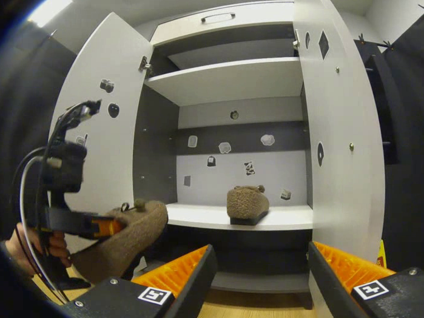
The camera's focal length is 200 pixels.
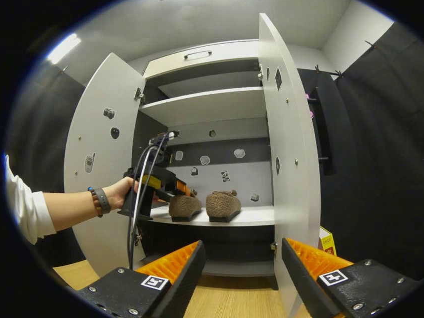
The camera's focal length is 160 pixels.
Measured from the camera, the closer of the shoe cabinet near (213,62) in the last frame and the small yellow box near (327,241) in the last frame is the small yellow box.
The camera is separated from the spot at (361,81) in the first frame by 12.3 cm.
